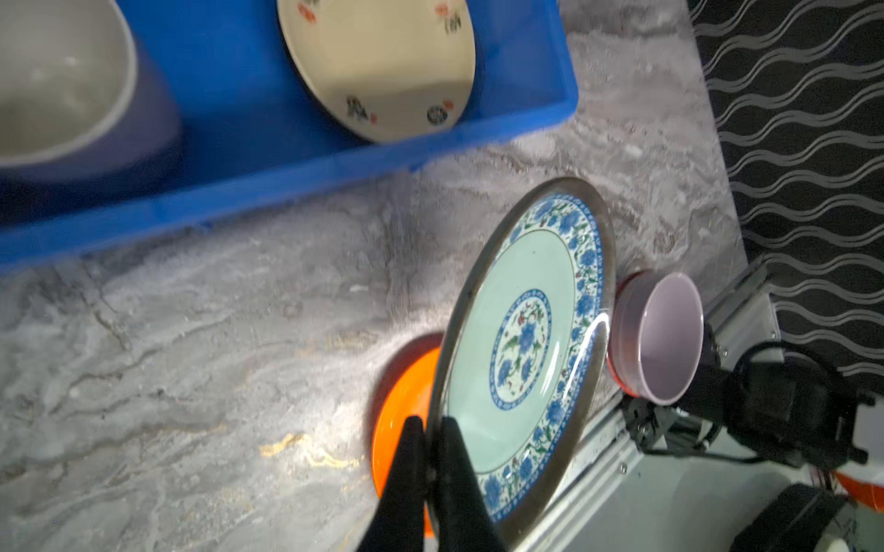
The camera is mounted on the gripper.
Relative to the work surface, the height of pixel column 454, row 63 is 1.1 inches.
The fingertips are 6.7 inches off the work surface.
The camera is 10.1 inches above the work surface.
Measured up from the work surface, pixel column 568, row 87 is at 3.8 inches.
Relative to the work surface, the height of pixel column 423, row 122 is 1.0 inches.
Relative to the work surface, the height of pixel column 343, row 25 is 1.2 inches.
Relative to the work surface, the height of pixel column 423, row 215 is 0.0 inches.
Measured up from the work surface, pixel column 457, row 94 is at 1.1 inches.
